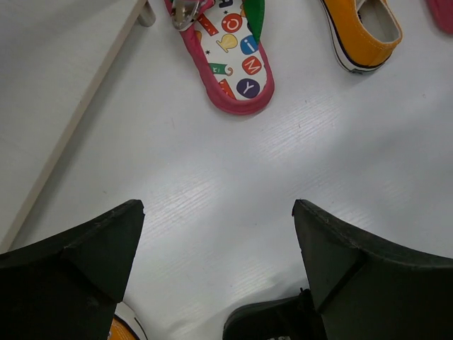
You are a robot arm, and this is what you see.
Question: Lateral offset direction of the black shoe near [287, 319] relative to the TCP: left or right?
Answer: Going by the photo, right.

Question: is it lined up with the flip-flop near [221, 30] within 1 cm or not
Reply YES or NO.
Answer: NO

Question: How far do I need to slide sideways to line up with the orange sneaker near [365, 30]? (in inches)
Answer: Probably 6 in to the right.

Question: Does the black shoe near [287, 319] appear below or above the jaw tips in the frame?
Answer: In the frame, the black shoe near [287, 319] is below the jaw tips.

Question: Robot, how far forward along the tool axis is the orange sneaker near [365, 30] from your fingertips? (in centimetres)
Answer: Still 23 cm.

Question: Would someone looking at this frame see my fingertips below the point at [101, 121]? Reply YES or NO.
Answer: YES.

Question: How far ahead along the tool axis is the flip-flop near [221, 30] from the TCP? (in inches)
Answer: 11 in or so.

